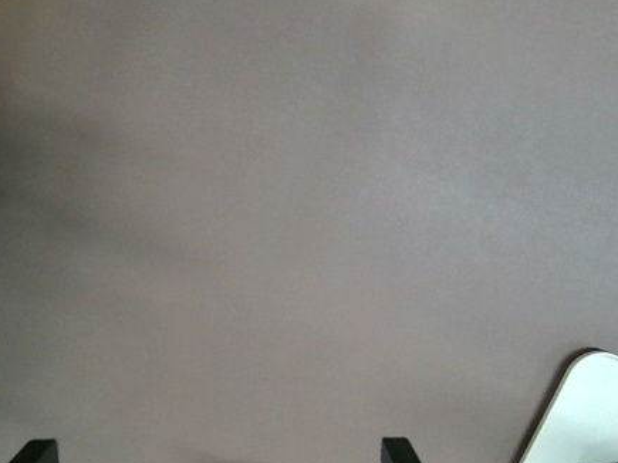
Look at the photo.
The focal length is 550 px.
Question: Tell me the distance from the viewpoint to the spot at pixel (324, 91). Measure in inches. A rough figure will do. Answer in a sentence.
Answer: Measured from the camera, the spot at pixel (324, 91) is 20 inches away.

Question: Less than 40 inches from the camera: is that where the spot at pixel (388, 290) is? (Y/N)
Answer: Y

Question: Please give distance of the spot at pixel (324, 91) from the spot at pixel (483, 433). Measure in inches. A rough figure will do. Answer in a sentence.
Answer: A straight line from the spot at pixel (324, 91) to the spot at pixel (483, 433) would be 14 inches long.

